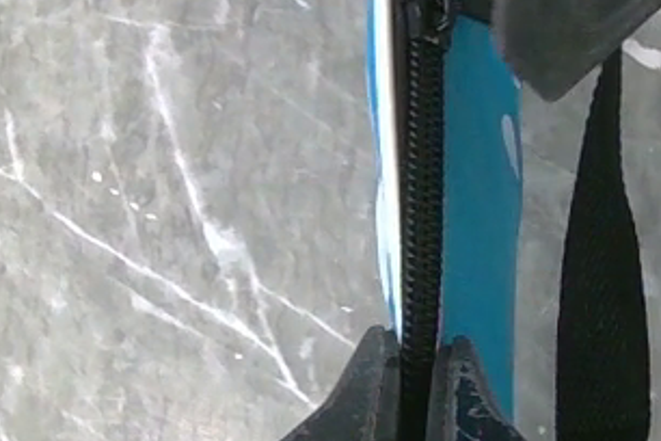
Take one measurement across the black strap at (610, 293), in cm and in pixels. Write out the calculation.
Physical span: about 3.1 cm
Endpoints: (560, 293), (642, 293)
Apparent span = 642 - 560 = 82 px
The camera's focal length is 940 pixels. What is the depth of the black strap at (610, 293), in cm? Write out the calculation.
Distance = focal length * physical span / apparent span = 940 * 3.1 / 82 = 35.5 cm
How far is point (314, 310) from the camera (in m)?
0.374
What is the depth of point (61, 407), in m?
0.394
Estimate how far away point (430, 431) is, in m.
0.103
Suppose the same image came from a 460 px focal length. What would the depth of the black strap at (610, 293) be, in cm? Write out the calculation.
Distance = focal length * physical span / apparent span = 460 * 3.1 / 82 = 17.4 cm
